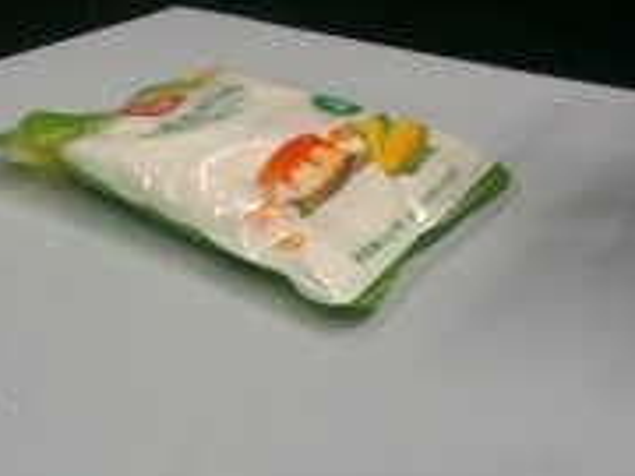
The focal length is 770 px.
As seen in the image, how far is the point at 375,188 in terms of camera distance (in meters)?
0.328

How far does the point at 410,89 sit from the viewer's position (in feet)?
1.640

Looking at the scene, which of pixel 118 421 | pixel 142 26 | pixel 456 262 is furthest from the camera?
pixel 142 26

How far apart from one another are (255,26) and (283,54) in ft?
0.274

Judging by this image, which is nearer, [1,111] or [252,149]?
[252,149]

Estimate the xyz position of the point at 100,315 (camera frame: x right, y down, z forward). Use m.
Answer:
(-0.080, 0.028, 0.278)

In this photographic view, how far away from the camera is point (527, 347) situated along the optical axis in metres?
0.269

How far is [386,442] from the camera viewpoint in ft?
0.746

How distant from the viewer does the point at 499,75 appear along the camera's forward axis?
531mm

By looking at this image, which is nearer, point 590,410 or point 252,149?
point 590,410

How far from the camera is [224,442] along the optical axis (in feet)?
0.738

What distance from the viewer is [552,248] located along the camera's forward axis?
0.328 meters

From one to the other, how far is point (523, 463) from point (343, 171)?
15.4cm

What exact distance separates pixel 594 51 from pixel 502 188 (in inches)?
12.38

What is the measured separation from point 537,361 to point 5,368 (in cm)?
17.9

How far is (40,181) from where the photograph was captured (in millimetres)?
373

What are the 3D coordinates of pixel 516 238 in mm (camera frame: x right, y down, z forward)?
(86, 0, 336)

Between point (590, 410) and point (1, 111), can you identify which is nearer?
point (590, 410)

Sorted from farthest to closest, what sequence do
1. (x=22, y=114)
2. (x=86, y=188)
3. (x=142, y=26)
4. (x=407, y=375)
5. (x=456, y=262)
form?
(x=142, y=26) → (x=22, y=114) → (x=86, y=188) → (x=456, y=262) → (x=407, y=375)

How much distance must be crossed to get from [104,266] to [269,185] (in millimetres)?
76

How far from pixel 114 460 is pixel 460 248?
17.2 cm

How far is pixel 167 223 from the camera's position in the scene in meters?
0.323

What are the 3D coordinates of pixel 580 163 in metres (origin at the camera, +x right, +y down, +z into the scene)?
(0.137, -0.039, 0.405)
